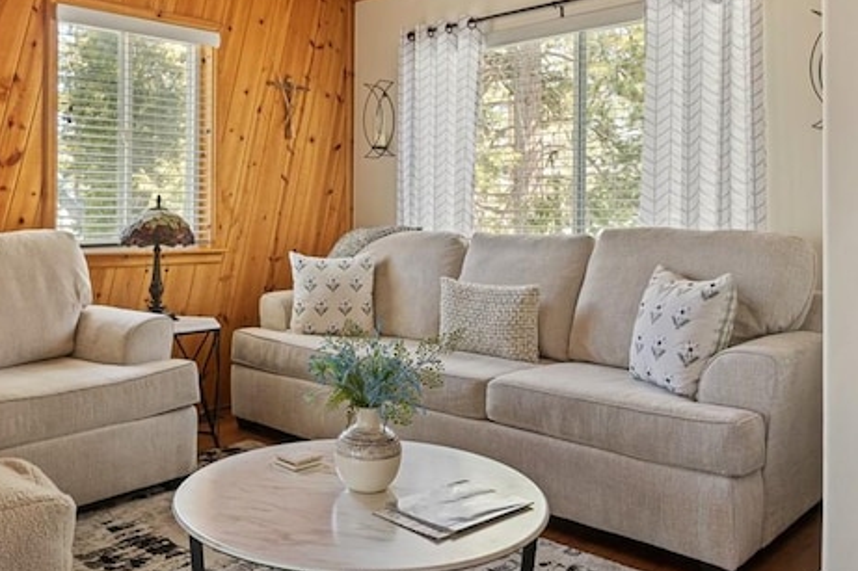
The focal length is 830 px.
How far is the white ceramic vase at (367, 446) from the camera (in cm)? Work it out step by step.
Edges: (367, 408), (367, 494)
True size ~ 21.1 cm
Apparent size = 494 - 408 = 86 px
Distance = focal length * true size / apparent size = 830 * 21.1 / 86 = 203.6 cm
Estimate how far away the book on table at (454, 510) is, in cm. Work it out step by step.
Edges: (376, 512), (533, 502)
True size ~ 36.2 cm
Apparent size = sqrt((533 - 376)**2 + (512 - 502)**2) = 157 px
Distance = focal length * true size / apparent size = 830 * 36.2 / 157 = 191.4 cm
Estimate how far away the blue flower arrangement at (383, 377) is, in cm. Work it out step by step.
Edges: (308, 370), (444, 372)
True size ~ 33.1 cm
Apparent size = sqrt((444 - 308)**2 + (372 - 370)**2) = 136 px
Distance = focal length * true size / apparent size = 830 * 33.1 / 136 = 202.0 cm
